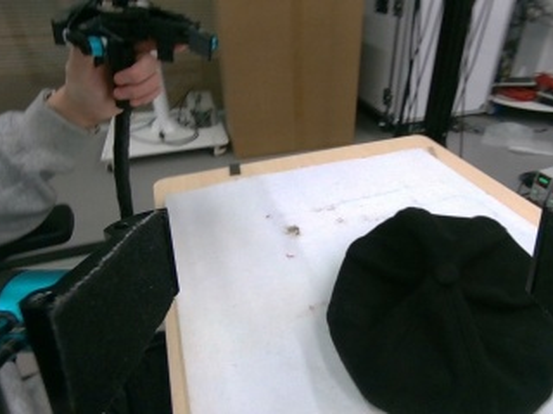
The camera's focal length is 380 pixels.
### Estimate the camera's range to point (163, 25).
39.5 cm or so.

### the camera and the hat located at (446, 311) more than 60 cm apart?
no

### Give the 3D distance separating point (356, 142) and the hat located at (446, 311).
They're about 213.0 cm apart.

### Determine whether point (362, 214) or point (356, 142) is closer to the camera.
Pretty sure it's point (362, 214).

